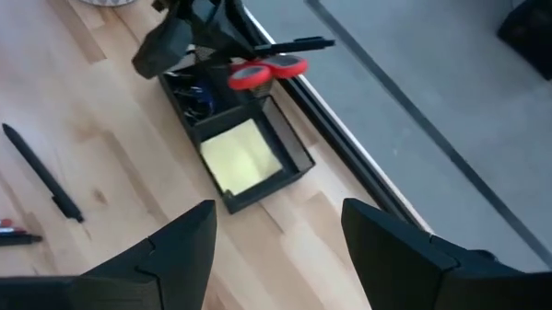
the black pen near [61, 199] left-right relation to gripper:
Left.
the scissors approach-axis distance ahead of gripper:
20 cm.
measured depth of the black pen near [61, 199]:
32 cm.
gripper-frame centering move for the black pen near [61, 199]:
22 cm left / 9 cm down.
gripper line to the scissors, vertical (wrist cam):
4 cm up.
